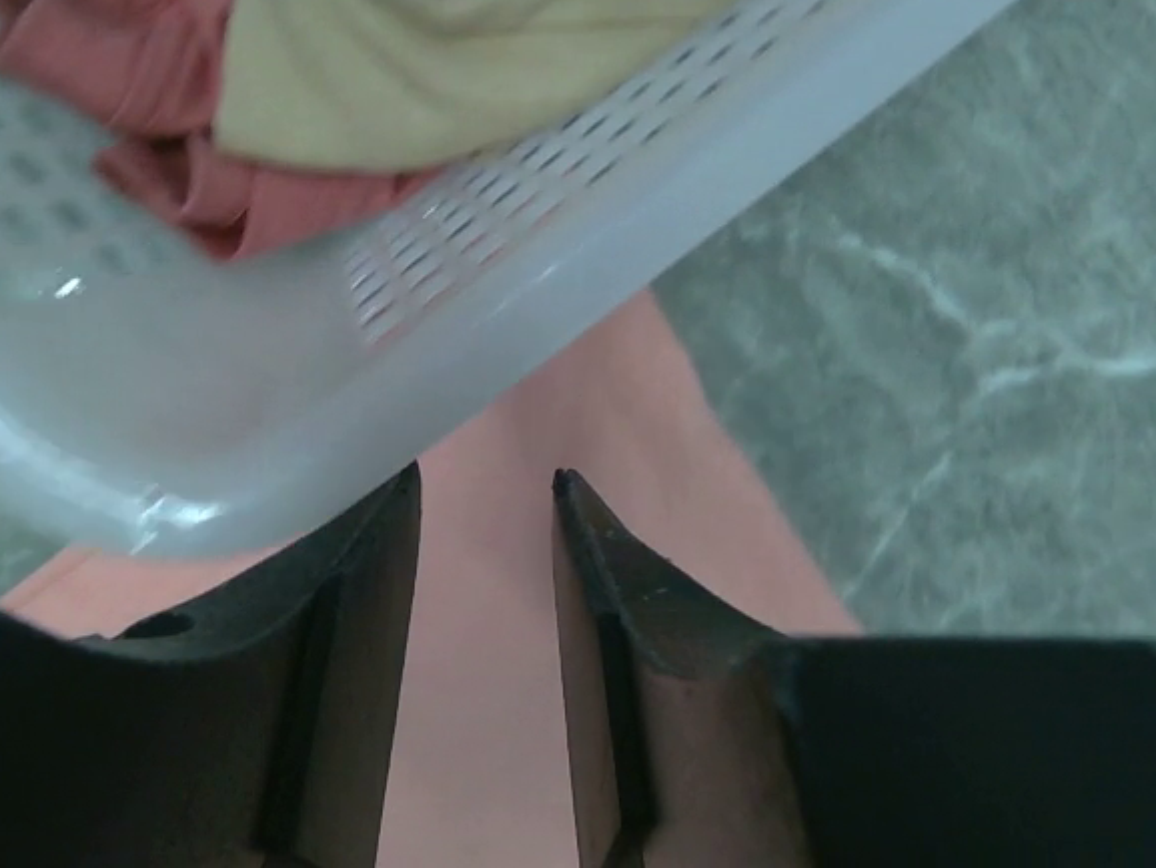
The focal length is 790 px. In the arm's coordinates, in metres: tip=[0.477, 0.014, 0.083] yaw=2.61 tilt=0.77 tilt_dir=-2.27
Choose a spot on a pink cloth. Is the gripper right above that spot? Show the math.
Pink cloth: pixel (115, 35)
Where the gripper would land: (458, 426)
Error right in the picture ≈ -0.067 m
Error up in the picture ≈ 0.082 m
Picture right, in the arm's axes = (cos(yaw), sin(yaw)) = (cos(2.61), sin(2.61)) = (-0.862, 0.507)
Picture up, in the arm's axes = (-sin(yaw), cos(yaw)) = (-0.507, -0.862)
Move = error right × picture right + error up × picture up = -0.067 × (-0.862, 0.507) + 0.082 × (-0.507, -0.862) = (0.016, -0.105) m
New position = tip + move = (0.477, 0.014) + (0.016, -0.105) = (0.493, -0.091) m
Distance to move = √(0.016² + (-0.105)²) = 0.106 m
Lined up (within 0.02 m)? 0.106 ≥ 0.02, so no
